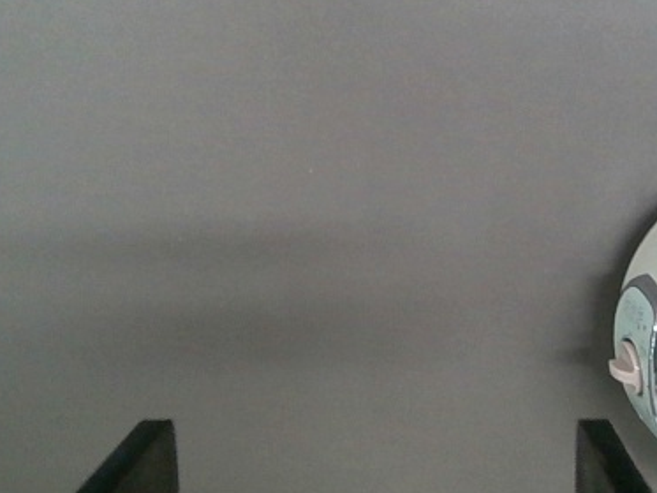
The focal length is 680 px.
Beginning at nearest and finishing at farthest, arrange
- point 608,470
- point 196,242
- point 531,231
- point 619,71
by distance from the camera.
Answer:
1. point 608,470
2. point 619,71
3. point 531,231
4. point 196,242

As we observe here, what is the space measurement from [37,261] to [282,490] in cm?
29.0

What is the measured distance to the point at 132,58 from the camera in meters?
0.54

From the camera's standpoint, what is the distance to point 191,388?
615mm

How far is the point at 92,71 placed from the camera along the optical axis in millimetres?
543

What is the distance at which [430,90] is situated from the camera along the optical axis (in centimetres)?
51.2

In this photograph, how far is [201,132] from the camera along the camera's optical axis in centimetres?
54.6

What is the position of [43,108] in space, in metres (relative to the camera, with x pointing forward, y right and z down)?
(0.558, -0.223, -0.110)

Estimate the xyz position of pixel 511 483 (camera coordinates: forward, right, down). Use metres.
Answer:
(0.604, 0.163, 0.211)

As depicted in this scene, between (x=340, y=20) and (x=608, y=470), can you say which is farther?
(x=340, y=20)

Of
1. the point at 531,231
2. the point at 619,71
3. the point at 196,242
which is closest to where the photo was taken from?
the point at 619,71

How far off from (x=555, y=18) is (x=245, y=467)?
46.3 centimetres

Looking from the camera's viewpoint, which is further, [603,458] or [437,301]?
[437,301]

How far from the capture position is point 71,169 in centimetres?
57.0

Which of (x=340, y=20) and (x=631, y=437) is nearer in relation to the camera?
(x=340, y=20)

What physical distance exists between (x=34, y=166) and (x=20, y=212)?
42 millimetres

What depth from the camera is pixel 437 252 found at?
0.55m

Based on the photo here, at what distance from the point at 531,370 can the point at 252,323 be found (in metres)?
0.24

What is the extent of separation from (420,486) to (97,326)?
0.31 metres

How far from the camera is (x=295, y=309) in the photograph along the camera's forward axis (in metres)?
0.58

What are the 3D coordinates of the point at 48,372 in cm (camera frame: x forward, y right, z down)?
(62.8, -24.0, 10.8)

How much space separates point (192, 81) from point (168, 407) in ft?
0.93

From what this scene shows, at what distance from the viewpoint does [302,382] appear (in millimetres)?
600
